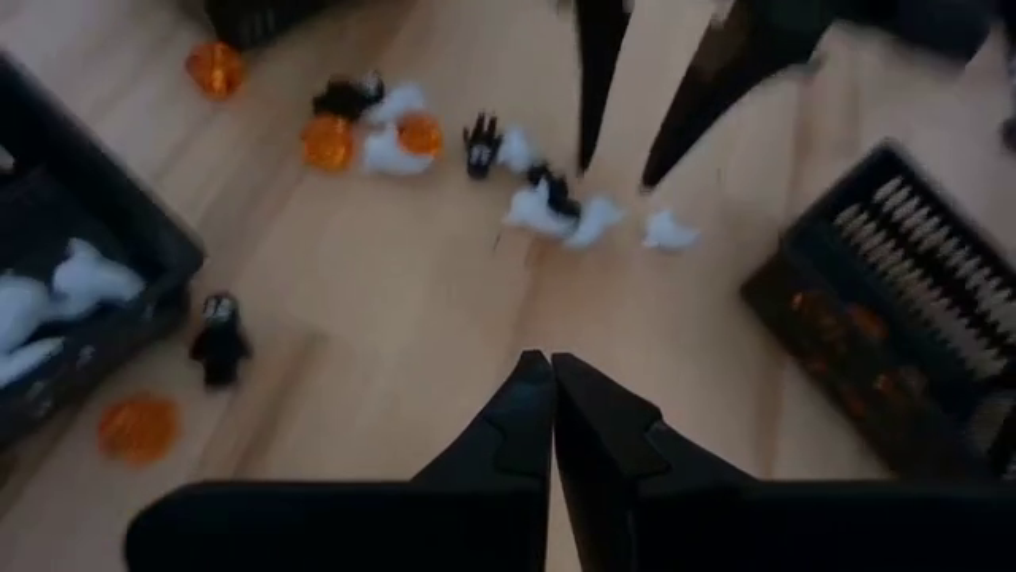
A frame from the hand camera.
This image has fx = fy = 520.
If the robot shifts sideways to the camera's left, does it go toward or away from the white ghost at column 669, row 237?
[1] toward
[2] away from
2
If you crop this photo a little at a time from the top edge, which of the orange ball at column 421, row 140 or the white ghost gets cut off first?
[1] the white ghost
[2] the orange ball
2
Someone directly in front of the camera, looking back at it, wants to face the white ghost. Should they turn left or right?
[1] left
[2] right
1
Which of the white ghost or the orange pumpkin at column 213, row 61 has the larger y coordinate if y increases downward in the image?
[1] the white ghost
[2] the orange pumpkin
1
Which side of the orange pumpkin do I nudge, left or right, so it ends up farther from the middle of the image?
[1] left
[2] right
2
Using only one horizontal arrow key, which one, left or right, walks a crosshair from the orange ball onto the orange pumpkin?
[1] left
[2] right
1
